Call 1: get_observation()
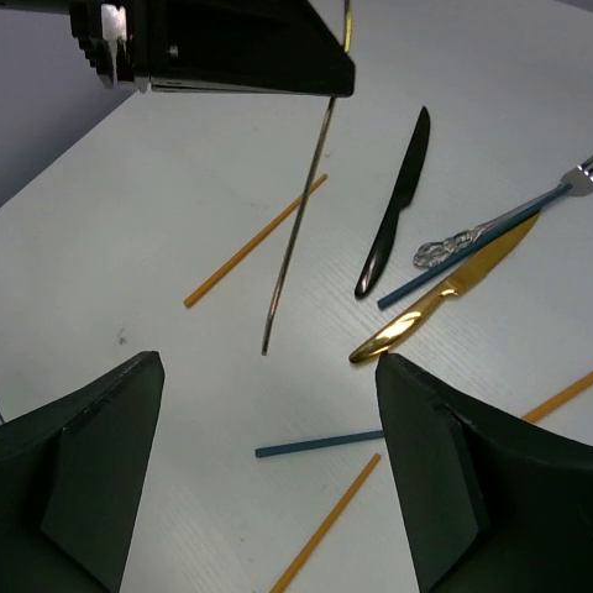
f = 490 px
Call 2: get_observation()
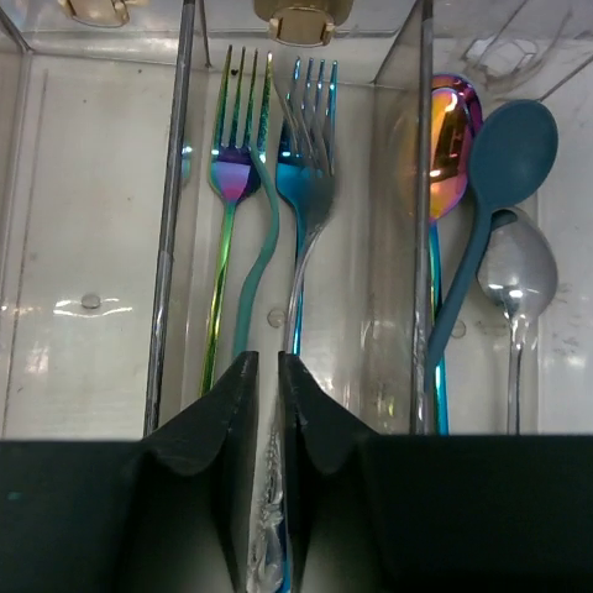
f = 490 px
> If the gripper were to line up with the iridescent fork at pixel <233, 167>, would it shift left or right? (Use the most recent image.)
left
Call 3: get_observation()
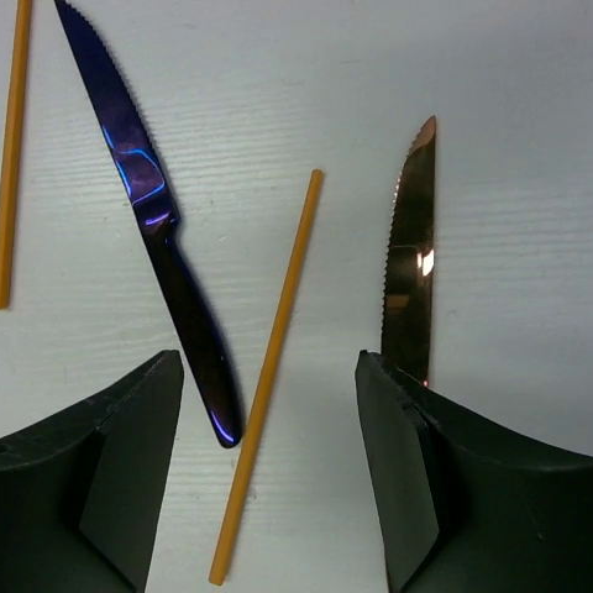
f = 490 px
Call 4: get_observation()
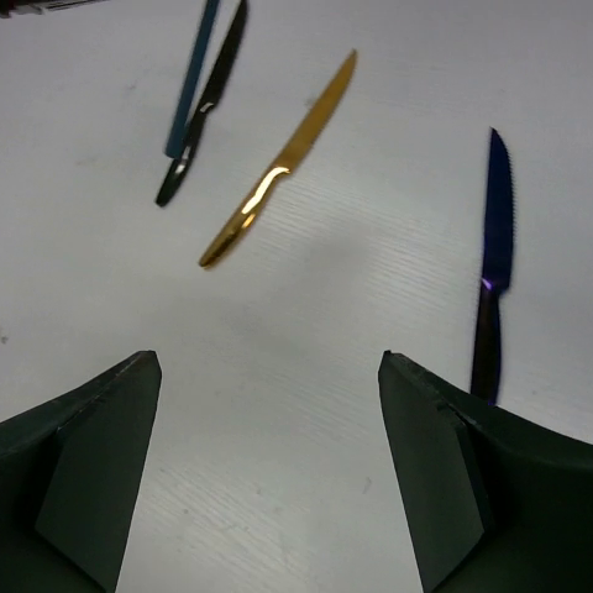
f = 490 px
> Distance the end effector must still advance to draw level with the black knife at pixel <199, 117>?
32.6 centimeters
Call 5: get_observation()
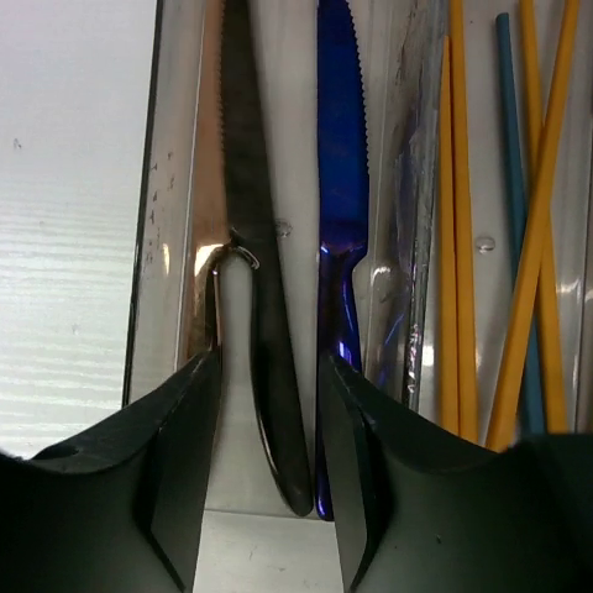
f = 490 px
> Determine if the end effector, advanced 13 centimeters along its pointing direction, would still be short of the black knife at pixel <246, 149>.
no
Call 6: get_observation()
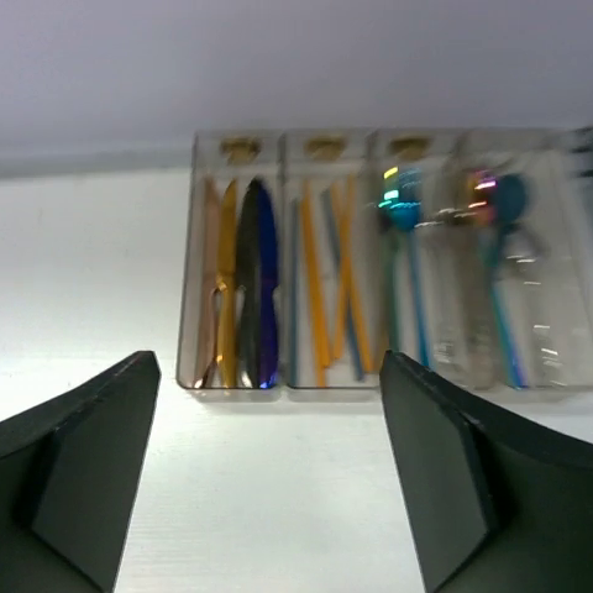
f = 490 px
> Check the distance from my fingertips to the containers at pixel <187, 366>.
28.5 centimeters
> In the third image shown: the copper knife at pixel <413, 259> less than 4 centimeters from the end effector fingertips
no
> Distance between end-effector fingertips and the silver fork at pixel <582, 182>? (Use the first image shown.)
38.1 centimeters
